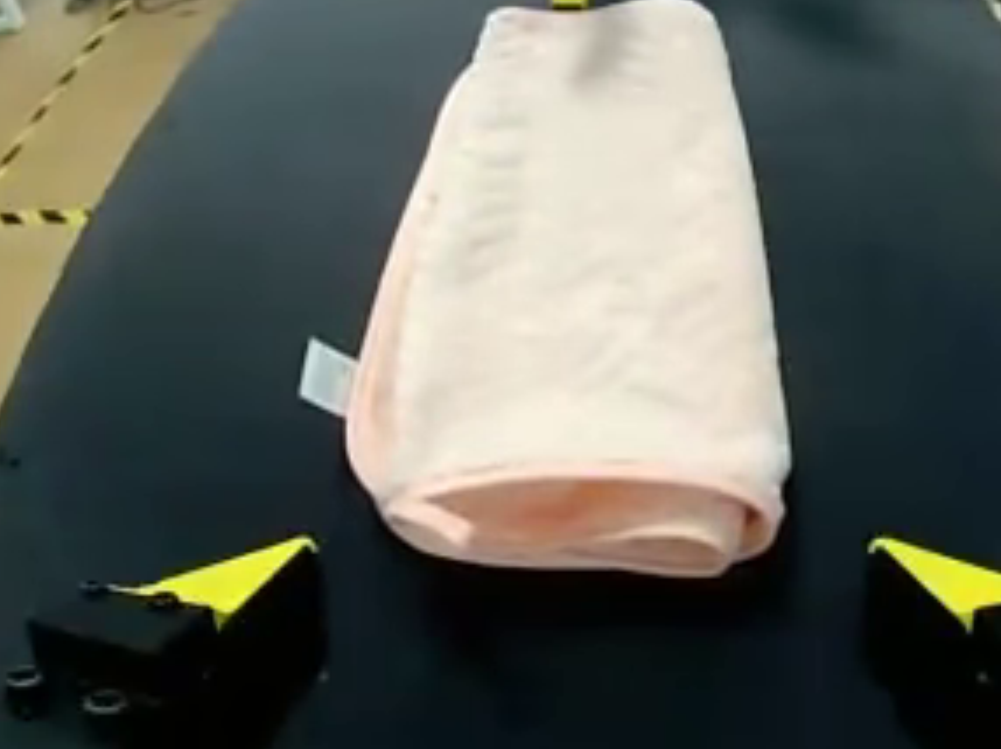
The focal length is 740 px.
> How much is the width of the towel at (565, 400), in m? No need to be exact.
Somewhere near 0.19 m.
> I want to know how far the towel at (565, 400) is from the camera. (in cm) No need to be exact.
29 cm from the camera.
